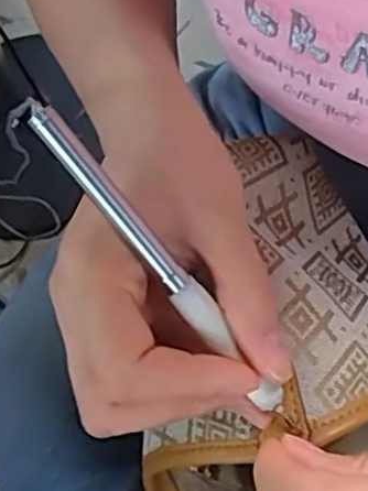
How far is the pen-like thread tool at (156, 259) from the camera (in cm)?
23.3
